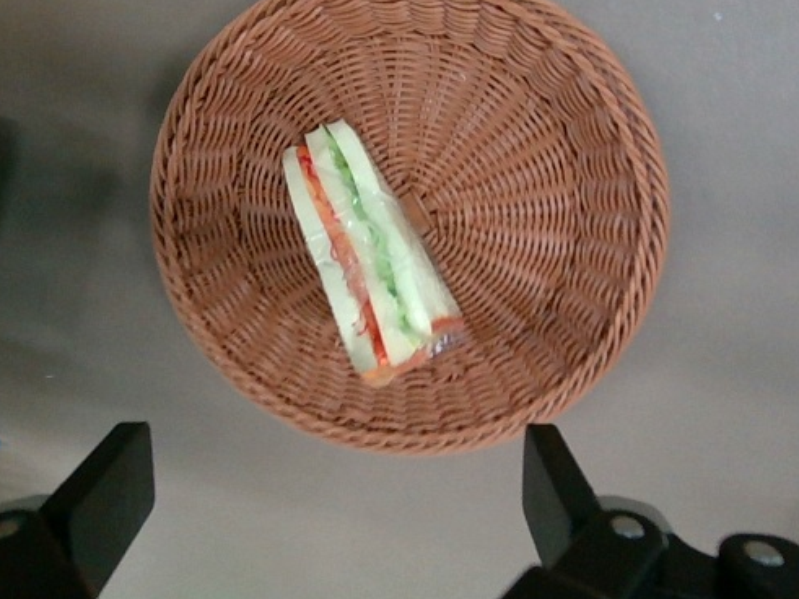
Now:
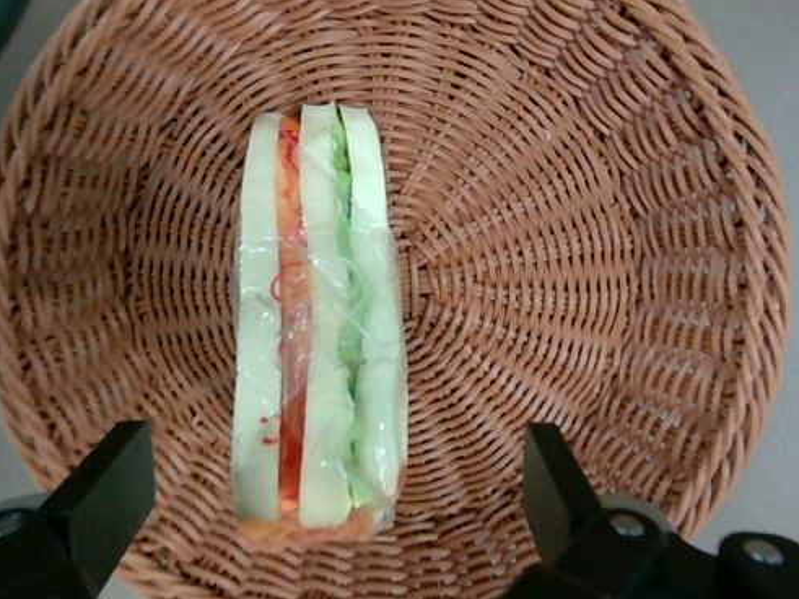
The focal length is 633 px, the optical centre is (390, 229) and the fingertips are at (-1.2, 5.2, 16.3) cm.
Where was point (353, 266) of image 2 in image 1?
[369, 223]
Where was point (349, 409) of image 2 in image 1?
[393, 301]
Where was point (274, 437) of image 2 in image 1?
[362, 330]
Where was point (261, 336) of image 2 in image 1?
[335, 283]
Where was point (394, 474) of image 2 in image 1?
[429, 324]
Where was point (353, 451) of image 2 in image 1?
[404, 321]
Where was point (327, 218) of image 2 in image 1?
[345, 201]
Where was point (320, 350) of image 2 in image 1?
[368, 277]
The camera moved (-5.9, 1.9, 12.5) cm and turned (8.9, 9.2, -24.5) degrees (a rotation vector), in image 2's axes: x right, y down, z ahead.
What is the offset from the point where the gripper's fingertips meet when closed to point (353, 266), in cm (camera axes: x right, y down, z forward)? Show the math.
In image 1: (369, 223)
Lens distortion: small
Without the rotation = (369, 223) rotated by (-8.9, -9.2, 24.5) degrees = (251, 290)
Shift in x = 251 - 353 = -102 px
Pixels from centre = 251 - 390 = -139 px
Depth = (focal length · move right - pixels from centre · move ahead) / shift = (633 · (-5.9) - (-139) · 12.5) / (-102) = (-3734.7 - (-1737.5)) / (-102) = -1997.2 / (-102) = 19.6 cm
Right of the camera = (x - centre x) · depth / focal length = (353 - 390) · 19.6 / 633 = -1.1 cm
Down from the camera = (y - centre y) · depth / focal length = (266 - 229) · 19.6 / 633 = 1.1 cm
Offset = (right, down, depth) - fingertips = (-1.1, 1.1, 19.6) - (-1.2, 5.2, 16.3) = (0.1, -4.1, 3.3) cm
Between the fingers? no
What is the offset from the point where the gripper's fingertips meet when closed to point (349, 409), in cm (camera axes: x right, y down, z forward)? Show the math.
In image 1: (393, 301)
Lens distortion: small
Without the rotation = (393, 301) rotated by (-8.9, -9.2, 24.5) degrees = (239, 375)
Shift in x = 239 - 349 = -110 px
Pixels from centre = 239 - 390 = -151 px
Depth = (focal length · move right - pixels from centre · move ahead) / shift = (633 · (-5.9) - (-151) · 12.5) / (-110) = (-3734.7 - (-1887.5)) / (-110) = -1847.2 / (-110) = 16.8 cm
Right of the camera = (x - centre x) · depth / focal length = (349 - 390) · 16.8 / 633 = -1.1 cm
Down from the camera = (y - centre y) · depth / focal length = (409 - 229) · 16.8 / 633 = 4.8 cm
Offset = (right, down, depth) - fingertips = (-1.1, 4.8, 16.8) - (-1.2, 5.2, 16.3) = (0.1, -0.4, 0.5) cm
Between the fingers? yes
